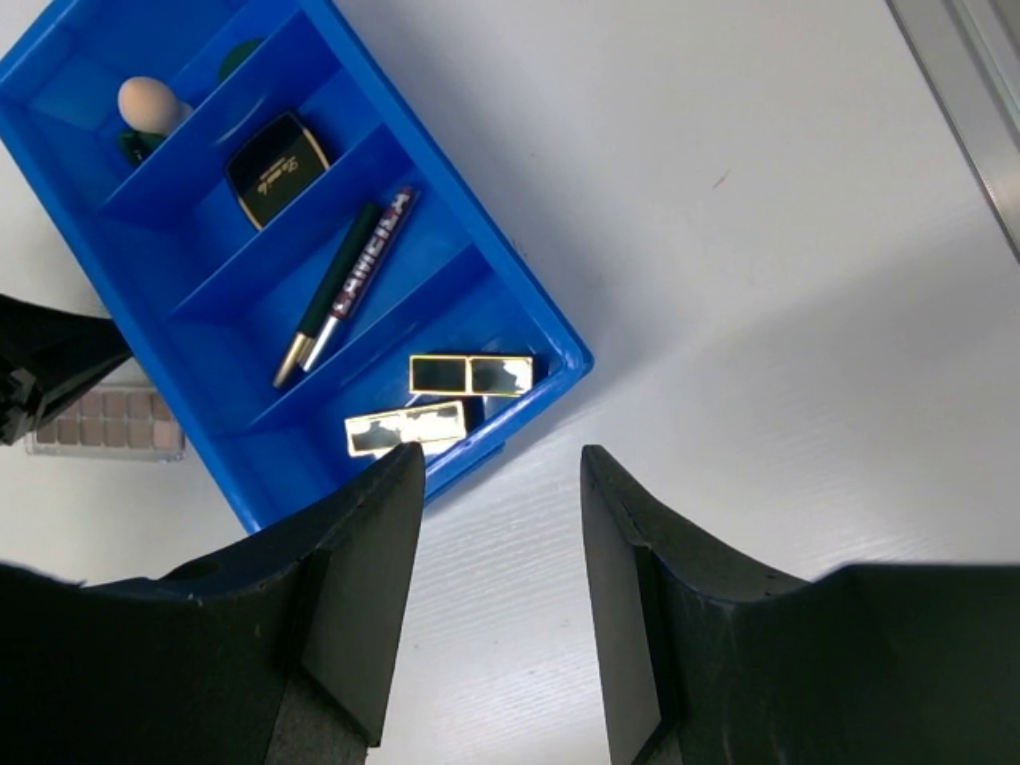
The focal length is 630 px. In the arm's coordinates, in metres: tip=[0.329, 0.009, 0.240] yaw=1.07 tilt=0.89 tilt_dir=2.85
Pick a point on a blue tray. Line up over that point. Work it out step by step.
Blue tray: at (207, 294)
Where the gripper would land: (614, 409)
Offset right in the image ≈ -0.229 m
Offset up in the image ≈ 0.068 m
Image right, in the arm's axes = (cos(yaw), sin(yaw)) = (cos(1.07), sin(1.07)) = (0.480, 0.877)
Image up, in the arm's axes = (-sin(yaw), cos(yaw)) = (-0.877, 0.480)
Move = offset right × image right + offset up × image up = -0.229 × (0.480, 0.877) + 0.068 × (-0.877, 0.480) = (-0.170, -0.168) m
Goal = tip + move = (0.329, 0.009) + (-0.170, -0.168) = (0.159, -0.159) m
Length of the move = √((-0.170)² + (-0.168)²) = 0.239 m
Lined up to begin with (within 0.02 m)? 0.239 ≥ 0.02, so no
